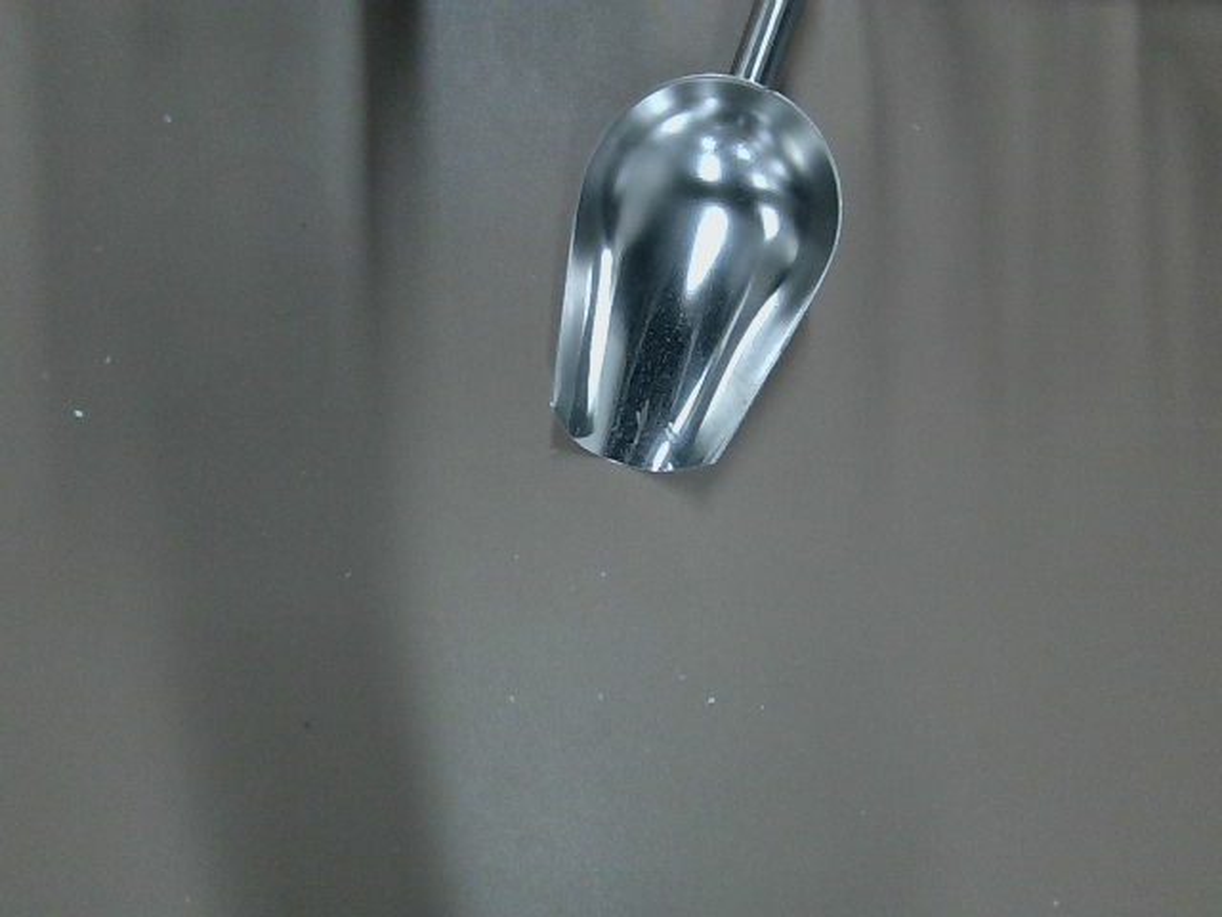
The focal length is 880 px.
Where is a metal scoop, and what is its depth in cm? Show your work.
Position in the image: (707, 228)
Edges: (580, 207), (829, 257)
Apparent size = sqrt((829 - 580)^2 + (257 - 207)^2) = 254 px
True size: about 9.5 cm
Distance from the camera = focal length * true size / apparent size = 880 * 9.5 / 254 = 32.9 cm
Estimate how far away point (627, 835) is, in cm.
36.4
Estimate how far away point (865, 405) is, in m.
0.371
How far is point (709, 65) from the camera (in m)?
0.362
